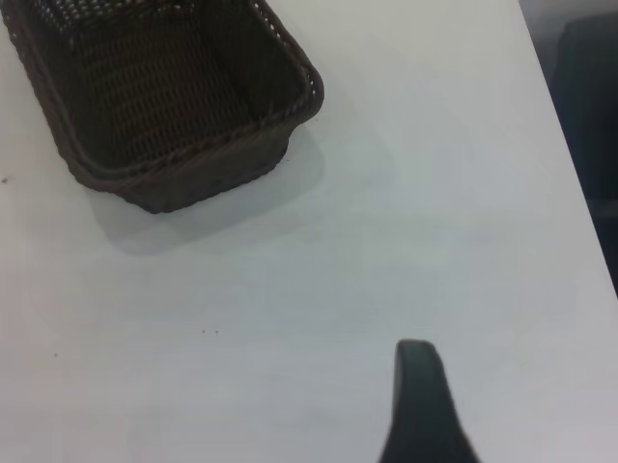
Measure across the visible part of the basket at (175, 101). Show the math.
Actual span ~ 19.7 cm
Edges: (42, 106), (320, 106)
Span in the image = 320 - 42 = 278 px
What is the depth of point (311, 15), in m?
0.65
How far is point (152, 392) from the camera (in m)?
0.43
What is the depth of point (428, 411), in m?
0.10
